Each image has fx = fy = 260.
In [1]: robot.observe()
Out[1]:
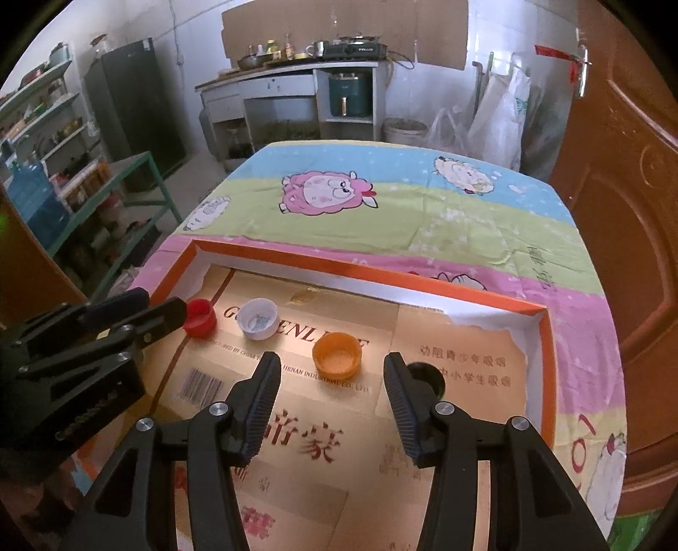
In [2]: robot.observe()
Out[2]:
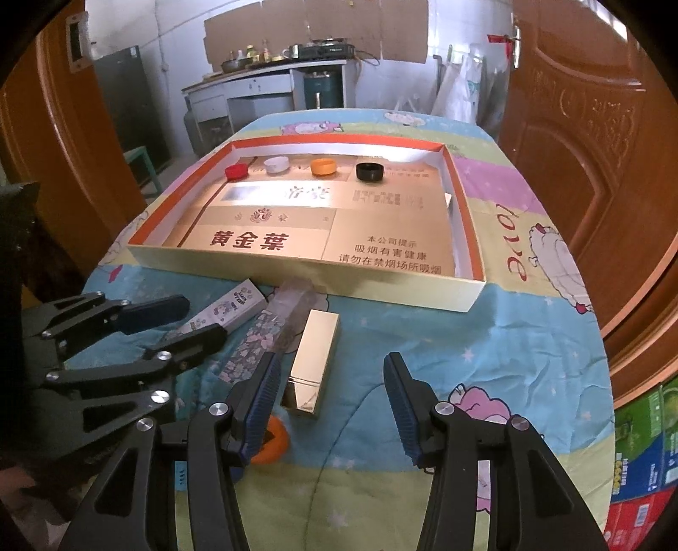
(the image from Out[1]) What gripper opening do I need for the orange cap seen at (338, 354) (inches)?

1.2 inches

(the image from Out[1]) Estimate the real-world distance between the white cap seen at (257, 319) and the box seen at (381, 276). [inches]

3.7 inches

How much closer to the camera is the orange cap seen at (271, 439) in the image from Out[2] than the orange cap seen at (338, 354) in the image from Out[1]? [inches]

2.0 inches

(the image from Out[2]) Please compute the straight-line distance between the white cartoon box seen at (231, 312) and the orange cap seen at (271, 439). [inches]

3.5 inches

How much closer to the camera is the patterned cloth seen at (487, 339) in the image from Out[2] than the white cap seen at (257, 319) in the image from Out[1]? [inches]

1.4 inches

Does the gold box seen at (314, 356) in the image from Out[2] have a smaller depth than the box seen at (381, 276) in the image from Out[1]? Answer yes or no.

Yes

